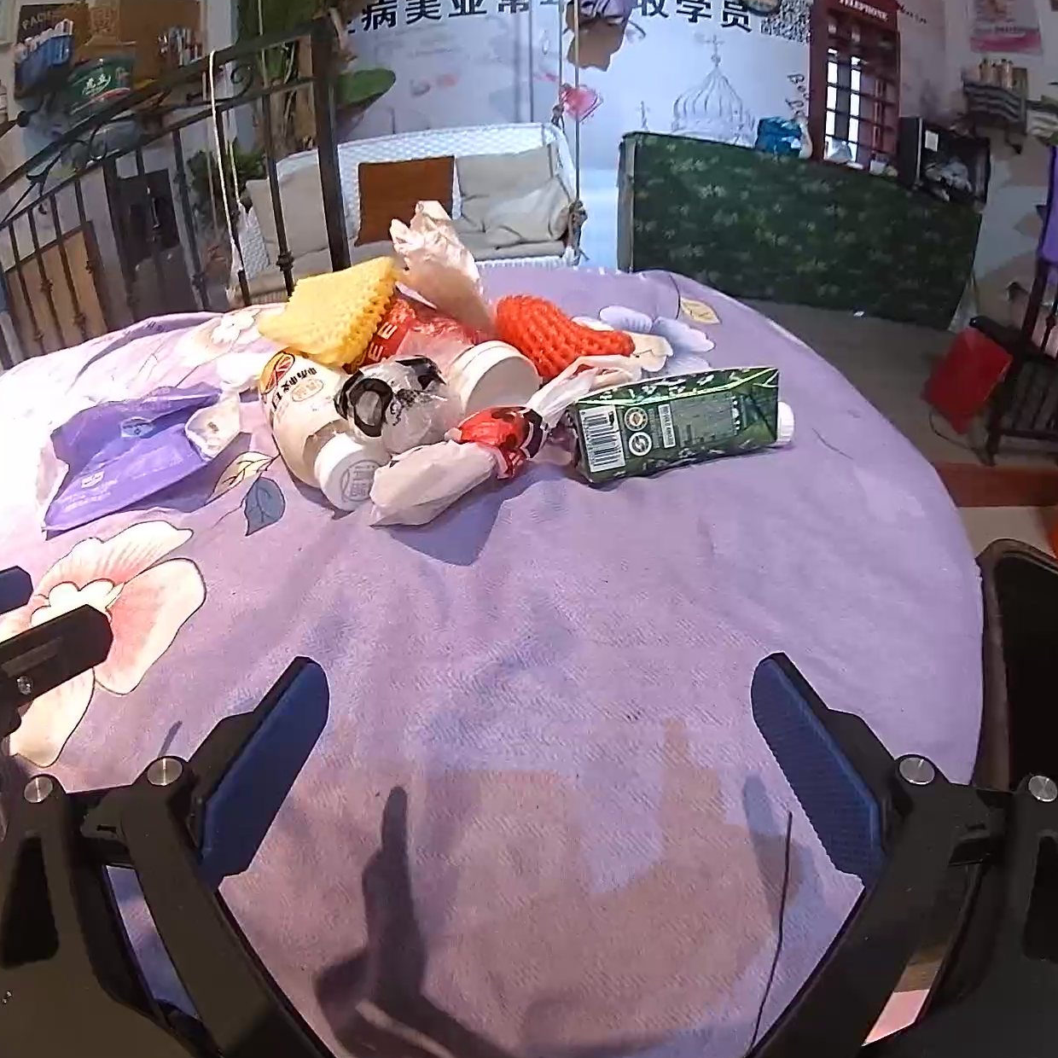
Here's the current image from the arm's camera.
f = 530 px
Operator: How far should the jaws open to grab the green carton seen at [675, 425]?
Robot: 5.3 centimeters
